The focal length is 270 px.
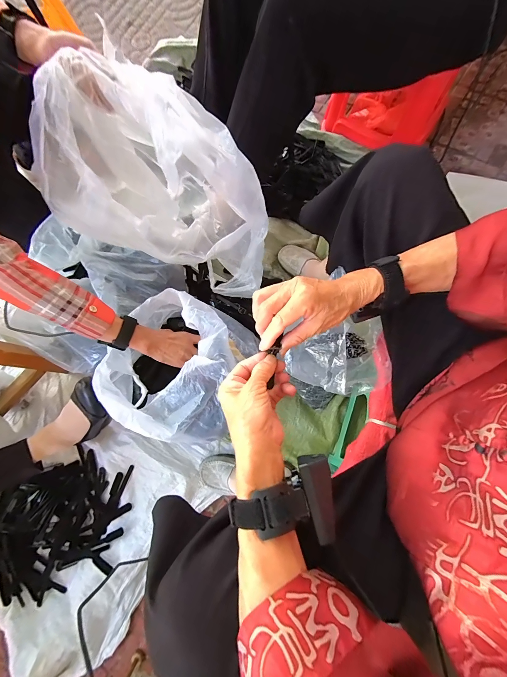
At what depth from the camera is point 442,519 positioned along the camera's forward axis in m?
0.237

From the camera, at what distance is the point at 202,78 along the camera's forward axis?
1.983 ft

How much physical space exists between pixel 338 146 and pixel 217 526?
967 mm

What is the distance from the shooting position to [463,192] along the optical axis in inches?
25.22

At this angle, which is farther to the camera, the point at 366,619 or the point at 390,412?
the point at 390,412

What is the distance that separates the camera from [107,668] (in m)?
0.567

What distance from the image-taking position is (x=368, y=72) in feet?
1.591

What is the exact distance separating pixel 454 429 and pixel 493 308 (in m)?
0.141

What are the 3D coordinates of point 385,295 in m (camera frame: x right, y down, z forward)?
(0.148, -0.048, 0.303)

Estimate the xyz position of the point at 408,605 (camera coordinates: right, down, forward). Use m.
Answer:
(0.167, 0.288, 0.297)

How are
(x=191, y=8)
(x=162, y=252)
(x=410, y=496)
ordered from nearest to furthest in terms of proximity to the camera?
(x=410, y=496) → (x=162, y=252) → (x=191, y=8)

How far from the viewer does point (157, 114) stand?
412 millimetres

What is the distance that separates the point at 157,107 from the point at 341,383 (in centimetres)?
51.5

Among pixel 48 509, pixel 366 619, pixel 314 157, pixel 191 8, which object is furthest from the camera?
pixel 191 8

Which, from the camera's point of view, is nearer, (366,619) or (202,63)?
(366,619)

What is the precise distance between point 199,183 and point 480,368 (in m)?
0.646

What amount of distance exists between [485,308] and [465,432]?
0.476ft

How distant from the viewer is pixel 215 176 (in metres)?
0.511

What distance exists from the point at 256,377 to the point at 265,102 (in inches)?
23.29

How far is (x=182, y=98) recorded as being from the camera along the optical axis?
41.0cm

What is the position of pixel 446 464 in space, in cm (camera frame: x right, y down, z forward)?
(18.8, 12.2, 26.7)

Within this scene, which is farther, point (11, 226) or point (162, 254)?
point (11, 226)

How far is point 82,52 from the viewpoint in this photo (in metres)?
0.372
